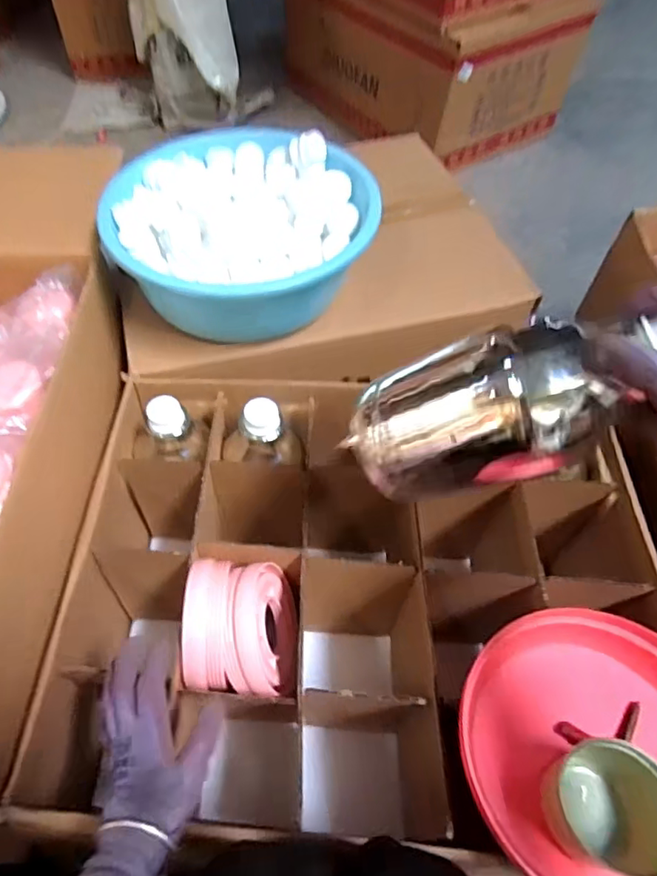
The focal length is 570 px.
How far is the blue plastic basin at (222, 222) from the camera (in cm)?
82.3
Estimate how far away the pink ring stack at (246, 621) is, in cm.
58.8
